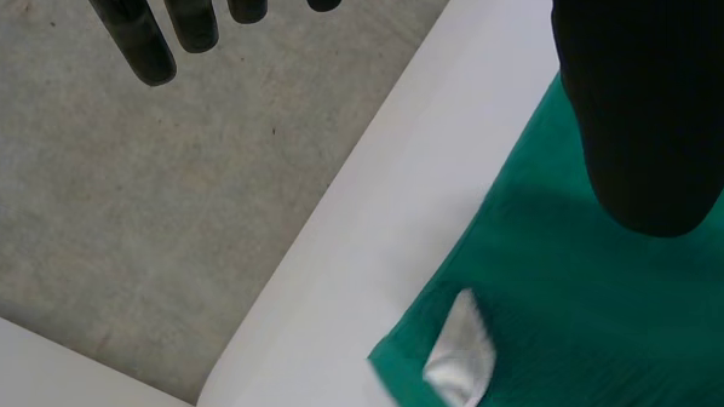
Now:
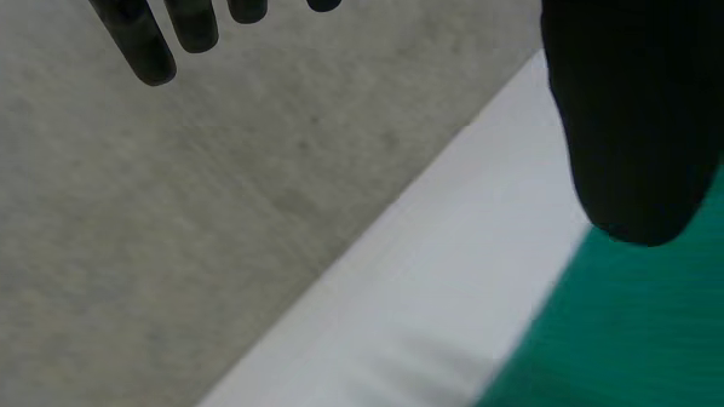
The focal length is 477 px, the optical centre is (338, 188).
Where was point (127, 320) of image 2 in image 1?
[246, 121]
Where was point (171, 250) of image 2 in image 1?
[267, 46]
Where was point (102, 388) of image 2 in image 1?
[242, 184]
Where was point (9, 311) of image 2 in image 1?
[142, 130]
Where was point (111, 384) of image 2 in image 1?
[249, 180]
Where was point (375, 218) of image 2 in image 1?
out of view
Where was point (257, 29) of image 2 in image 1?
out of view
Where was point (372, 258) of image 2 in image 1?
[473, 5]
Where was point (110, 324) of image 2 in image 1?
[232, 126]
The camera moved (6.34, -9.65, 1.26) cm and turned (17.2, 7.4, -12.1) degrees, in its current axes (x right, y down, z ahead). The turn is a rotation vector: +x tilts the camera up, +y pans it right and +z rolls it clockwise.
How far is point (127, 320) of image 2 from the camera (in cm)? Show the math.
In image 1: (246, 121)
Lens distortion: small
Without the rotation = (246, 121) rotated by (-17.2, -7.4, 12.1) degrees = (182, 239)
Disparity in y = 239 − 320 = -81 px
Pixels from centre = 239 − 188 = 51 px
Depth = (focal length × move down − pixels from centre × move ahead) ÷ disparity = (477 × (-9.65) − 51 × 1.26) ÷ (-81) = (-4603.05 − 64.26) ÷ (-81) = -4667.31 ÷ (-81) = 57.6 cm
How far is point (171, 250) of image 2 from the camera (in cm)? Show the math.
In image 1: (267, 46)
Lens distortion: small
Without the rotation = (267, 46) rotated by (-17.2, -7.4, 12.1) degrees = (223, 173)
Disparity in y = 173 − 250 = -77 px
Pixels from centre = 173 − 188 = -15 px
Depth = (focal length × move down − pixels from centre × move ahead) ÷ disparity = (477 × (-9.65) − (-15) × 1.26) ÷ (-77) = (-4603.05 − (-18.9)) ÷ (-77) = -4584.15 ÷ (-77) = 59.5 cm
